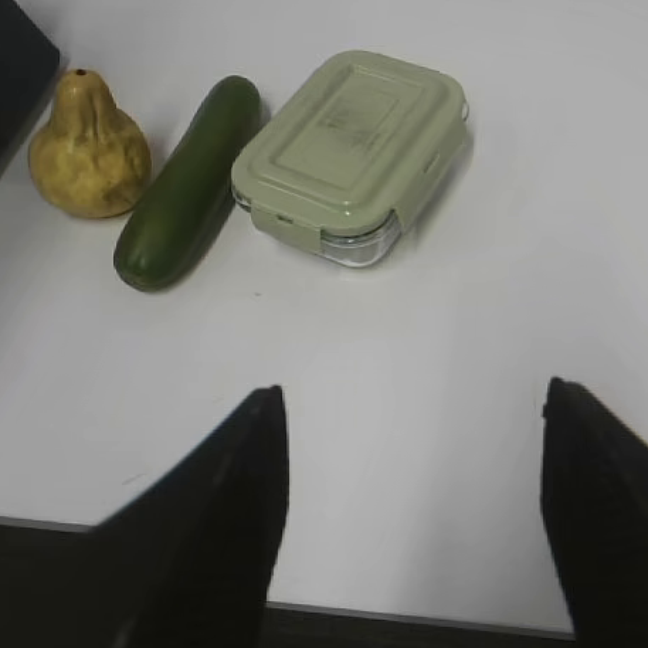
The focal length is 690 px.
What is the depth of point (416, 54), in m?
0.54
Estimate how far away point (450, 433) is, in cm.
36.3
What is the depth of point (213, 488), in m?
0.09
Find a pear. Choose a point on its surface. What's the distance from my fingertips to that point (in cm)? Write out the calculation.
Where the fingertips would meet: pixel (413, 435), depth ≈ 12.1 cm
Pear: pixel (90, 151), depth ≈ 41.2 cm
Forward = object depth - fingertip depth = 41.2 - 12.1 = 29.1 cm
Right of the fingertips ≈ -19.3 cm
Down from the fingertips ≈ -10.7 cm
Straight-line distance = √(forward² + right² + down²) = √(29.1² + (-19.3)² + (-10.7)²) = 36.5 cm
